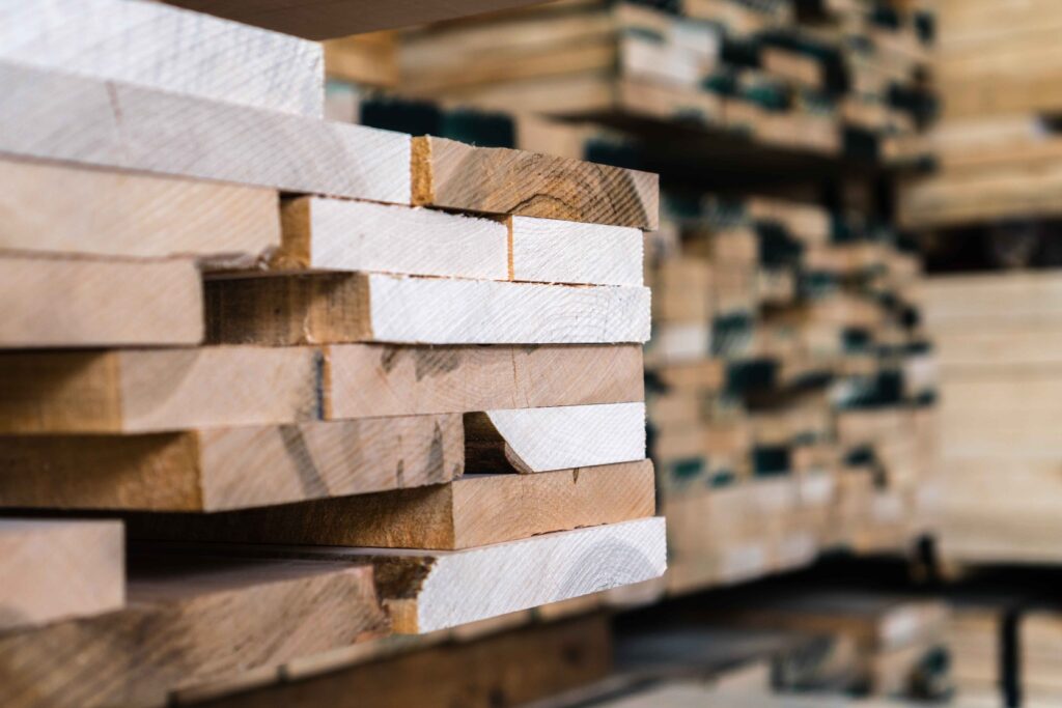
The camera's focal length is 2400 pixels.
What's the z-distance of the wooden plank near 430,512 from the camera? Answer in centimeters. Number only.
109.3

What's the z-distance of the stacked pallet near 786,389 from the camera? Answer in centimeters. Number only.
276.1

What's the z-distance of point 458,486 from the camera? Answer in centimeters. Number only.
109.1

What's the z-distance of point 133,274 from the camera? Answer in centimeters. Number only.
96.8

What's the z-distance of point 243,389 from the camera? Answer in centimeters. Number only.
100.1

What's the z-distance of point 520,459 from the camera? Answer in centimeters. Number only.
113.3

